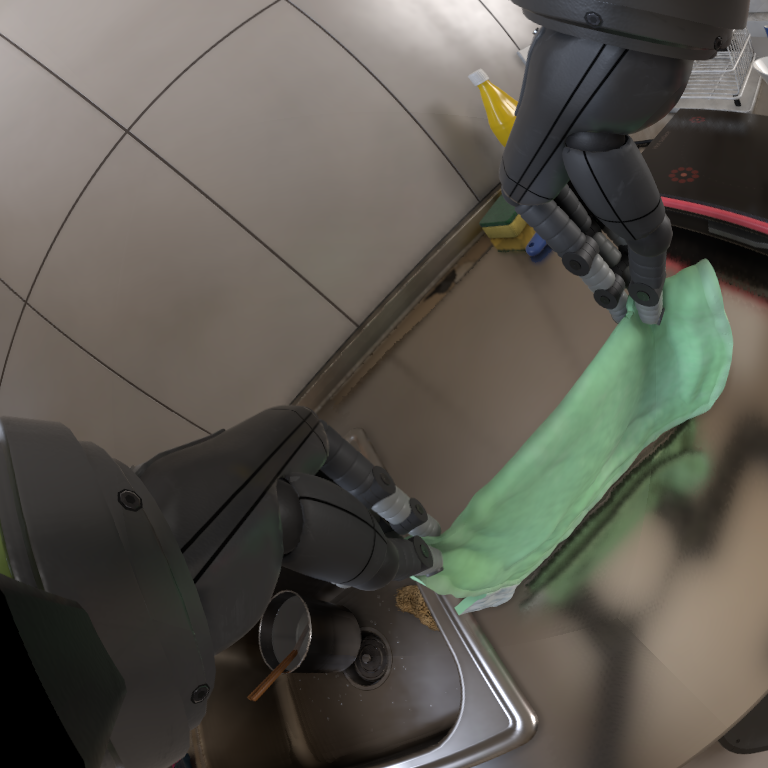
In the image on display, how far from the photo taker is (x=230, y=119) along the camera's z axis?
340mm

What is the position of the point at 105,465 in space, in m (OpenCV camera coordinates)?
(-0.042, 0.012, 0.039)

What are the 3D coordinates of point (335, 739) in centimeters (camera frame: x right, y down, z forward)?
(-8.0, 58.6, 35.1)

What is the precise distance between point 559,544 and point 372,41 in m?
0.659

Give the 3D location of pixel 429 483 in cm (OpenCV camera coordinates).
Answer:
(4.5, 9.8, 32.9)

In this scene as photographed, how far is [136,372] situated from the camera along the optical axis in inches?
17.49

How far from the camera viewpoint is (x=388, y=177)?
0.455 meters

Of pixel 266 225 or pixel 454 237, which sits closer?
pixel 266 225

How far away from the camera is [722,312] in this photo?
0.323 feet

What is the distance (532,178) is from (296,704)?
0.781 meters

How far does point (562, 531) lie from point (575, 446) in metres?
0.072

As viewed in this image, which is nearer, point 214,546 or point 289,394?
point 214,546

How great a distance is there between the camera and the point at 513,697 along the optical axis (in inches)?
6.11

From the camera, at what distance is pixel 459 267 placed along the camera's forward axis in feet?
1.690

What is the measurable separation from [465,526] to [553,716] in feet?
0.589

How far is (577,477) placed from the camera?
0.474 feet

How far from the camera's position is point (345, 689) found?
412mm

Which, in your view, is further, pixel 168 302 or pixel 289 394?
pixel 289 394

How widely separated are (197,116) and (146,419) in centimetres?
47.1

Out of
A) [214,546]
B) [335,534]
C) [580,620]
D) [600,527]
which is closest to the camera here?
[214,546]

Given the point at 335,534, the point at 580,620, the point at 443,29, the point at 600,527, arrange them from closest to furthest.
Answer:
1. the point at 335,534
2. the point at 580,620
3. the point at 600,527
4. the point at 443,29

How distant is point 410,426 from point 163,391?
39.1cm

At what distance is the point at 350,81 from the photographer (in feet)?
1.197
